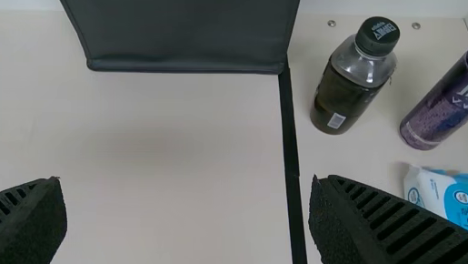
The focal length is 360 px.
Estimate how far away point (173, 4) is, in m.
0.45
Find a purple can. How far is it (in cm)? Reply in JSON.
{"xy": [458, 96], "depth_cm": 39.7}
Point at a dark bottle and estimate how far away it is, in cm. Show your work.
Pixel: (353, 77)
Edge pixels: (331, 56), (378, 93)
Size in pixels = √((378 − 331)² + (93 − 56)²) = 60 px
Real size ≈ 6.9 cm
Distance = focal length × real size ÷ size in pixels = 360 × 6.9 ÷ 60 = 41.4 cm
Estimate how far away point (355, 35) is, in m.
0.39
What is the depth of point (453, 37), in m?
0.60
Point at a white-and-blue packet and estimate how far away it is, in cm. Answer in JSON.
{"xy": [451, 202], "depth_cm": 42.1}
